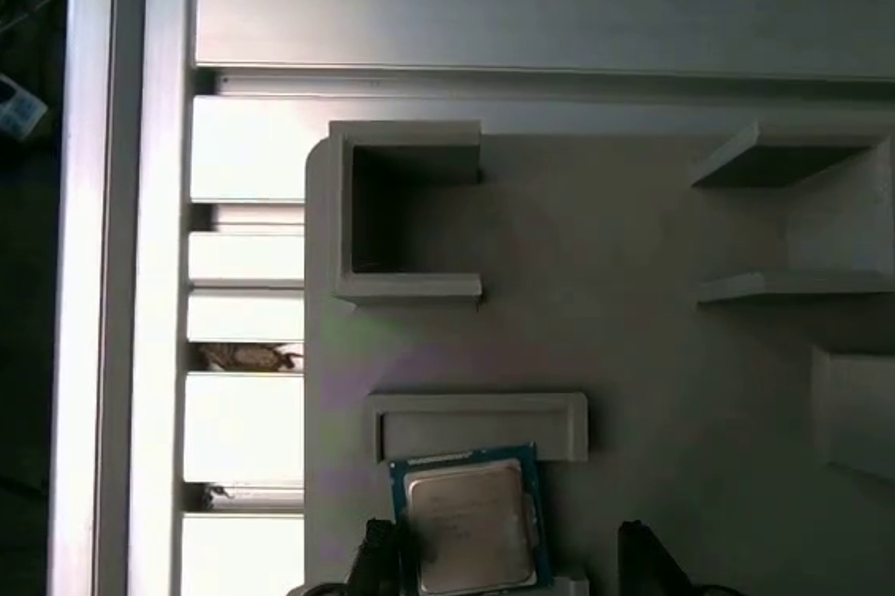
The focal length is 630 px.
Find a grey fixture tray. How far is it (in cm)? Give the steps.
Location: (837, 219)
Edge pixels: (793, 126), (803, 294)
Span in the image = √((803 - 793)² + (294 - 126)²) = 168 px
Actual span ≈ 3.7 cm
Depth = focal length × actual span / span in the image = 630 × 3.7 / 168 = 13.9 cm
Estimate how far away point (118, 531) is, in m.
0.175
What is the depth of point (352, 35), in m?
0.182
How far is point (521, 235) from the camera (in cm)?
17.3
